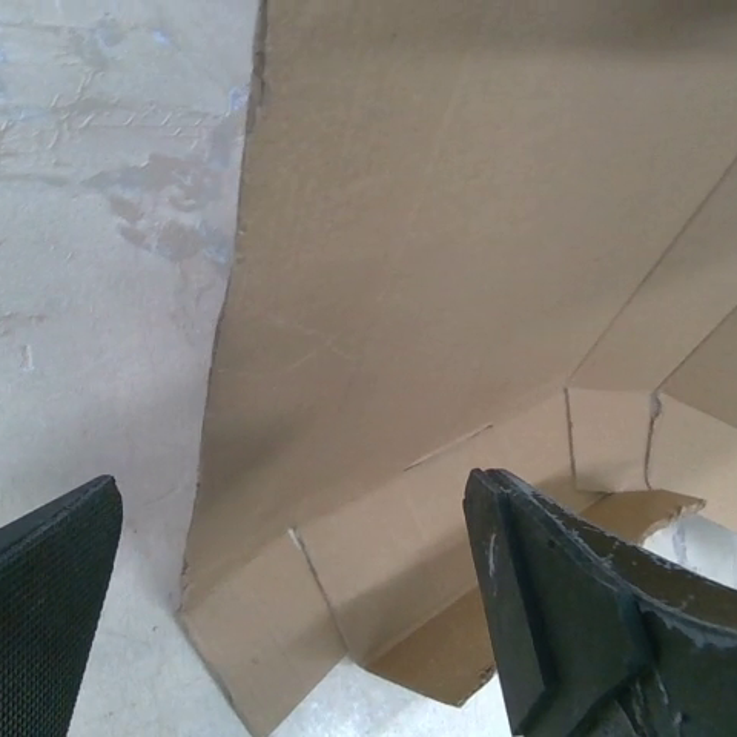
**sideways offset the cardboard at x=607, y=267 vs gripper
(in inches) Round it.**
Right 5 in.

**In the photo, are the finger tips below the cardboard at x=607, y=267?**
Yes.

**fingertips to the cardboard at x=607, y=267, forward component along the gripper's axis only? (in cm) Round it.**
13 cm.

